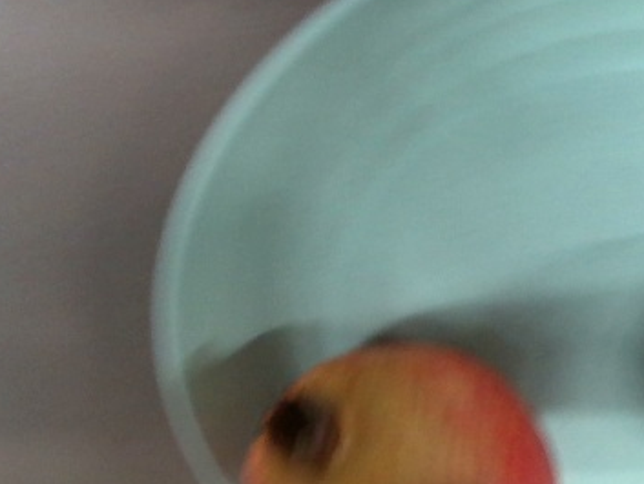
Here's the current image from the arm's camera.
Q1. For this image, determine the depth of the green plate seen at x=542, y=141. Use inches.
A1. roughly 6.1 inches

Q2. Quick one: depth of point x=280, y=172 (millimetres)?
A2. roughly 166 millimetres

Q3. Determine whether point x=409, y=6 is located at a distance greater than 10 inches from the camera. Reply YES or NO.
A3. NO

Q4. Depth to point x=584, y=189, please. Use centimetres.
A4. roughly 15.9 centimetres

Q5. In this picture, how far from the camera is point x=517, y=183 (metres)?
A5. roughly 0.161 metres

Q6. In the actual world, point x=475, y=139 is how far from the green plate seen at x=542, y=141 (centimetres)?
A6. roughly 1.5 centimetres

